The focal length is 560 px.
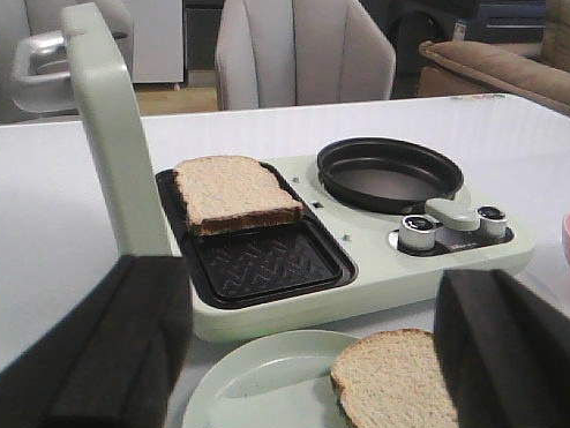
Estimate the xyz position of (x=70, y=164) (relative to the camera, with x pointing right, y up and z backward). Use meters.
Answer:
(-0.283, 0.067, -0.769)

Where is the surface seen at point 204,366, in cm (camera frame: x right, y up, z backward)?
(-6.2, -11.8, -46.1)

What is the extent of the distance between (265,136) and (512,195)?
0.379 metres

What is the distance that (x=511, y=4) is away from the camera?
6.723 ft

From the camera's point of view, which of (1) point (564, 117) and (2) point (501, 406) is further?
(1) point (564, 117)

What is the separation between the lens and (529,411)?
0.252ft

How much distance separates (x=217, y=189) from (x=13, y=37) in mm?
1300

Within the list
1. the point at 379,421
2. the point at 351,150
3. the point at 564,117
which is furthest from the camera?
the point at 564,117

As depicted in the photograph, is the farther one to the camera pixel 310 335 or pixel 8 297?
pixel 8 297

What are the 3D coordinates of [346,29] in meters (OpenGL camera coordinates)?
(0.162, 0.487, -1.457)

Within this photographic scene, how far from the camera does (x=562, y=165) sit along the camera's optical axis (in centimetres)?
86.4

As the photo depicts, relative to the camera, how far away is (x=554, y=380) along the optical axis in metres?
0.079

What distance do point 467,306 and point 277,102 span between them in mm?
1430

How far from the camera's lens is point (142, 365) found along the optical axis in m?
0.084

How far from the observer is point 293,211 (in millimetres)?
534

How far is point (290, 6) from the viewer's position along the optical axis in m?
1.453

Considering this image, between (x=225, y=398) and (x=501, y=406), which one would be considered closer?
(x=501, y=406)

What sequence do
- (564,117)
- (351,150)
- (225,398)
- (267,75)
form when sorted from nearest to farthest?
1. (225,398)
2. (351,150)
3. (564,117)
4. (267,75)

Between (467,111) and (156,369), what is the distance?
1072 mm

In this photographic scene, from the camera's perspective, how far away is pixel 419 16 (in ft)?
7.559

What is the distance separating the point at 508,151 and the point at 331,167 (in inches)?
15.59

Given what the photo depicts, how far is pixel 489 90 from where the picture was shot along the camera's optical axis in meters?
1.733

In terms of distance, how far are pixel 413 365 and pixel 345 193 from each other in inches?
7.78
